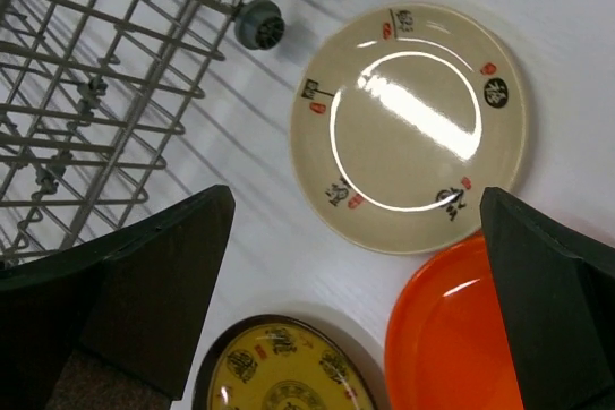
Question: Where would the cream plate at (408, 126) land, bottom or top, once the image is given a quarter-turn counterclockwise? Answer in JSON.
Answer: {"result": "top"}

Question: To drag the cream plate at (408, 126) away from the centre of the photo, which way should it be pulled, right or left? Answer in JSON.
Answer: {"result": "right"}

